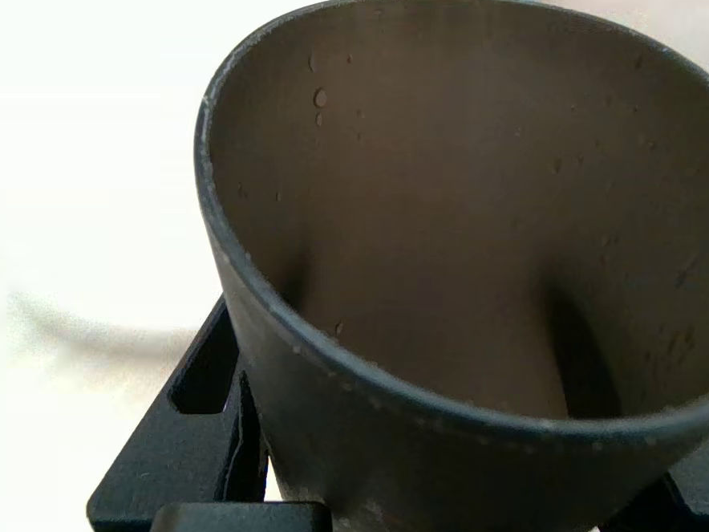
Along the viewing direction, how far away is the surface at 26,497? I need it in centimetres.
23.4 centimetres.
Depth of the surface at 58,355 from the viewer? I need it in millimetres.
302 millimetres.
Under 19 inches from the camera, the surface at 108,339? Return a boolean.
True
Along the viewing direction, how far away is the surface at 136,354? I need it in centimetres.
30.6 centimetres.
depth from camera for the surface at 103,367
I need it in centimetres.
29.7 centimetres.
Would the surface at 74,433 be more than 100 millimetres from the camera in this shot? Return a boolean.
True
